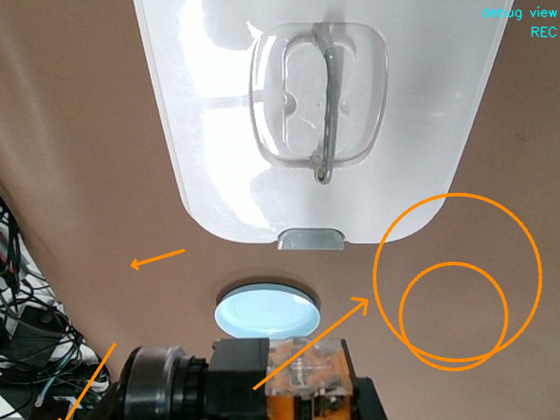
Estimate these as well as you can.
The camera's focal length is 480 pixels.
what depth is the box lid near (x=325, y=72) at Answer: 34.0 centimeters.
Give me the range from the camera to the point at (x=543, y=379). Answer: 106.8 centimeters.
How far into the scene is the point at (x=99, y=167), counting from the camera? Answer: 61.5 centimeters.
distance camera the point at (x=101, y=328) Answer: 93.6 centimeters.
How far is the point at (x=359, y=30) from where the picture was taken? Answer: 31.7 centimeters.
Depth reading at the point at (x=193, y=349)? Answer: 99.4 centimeters.
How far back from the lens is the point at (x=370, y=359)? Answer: 100.8 centimeters.
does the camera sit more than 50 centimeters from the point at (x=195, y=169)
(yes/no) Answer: No.
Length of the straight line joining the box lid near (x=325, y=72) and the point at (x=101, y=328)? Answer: 78.3 centimeters.
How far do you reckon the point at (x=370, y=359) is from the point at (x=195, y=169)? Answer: 74.3 centimeters.
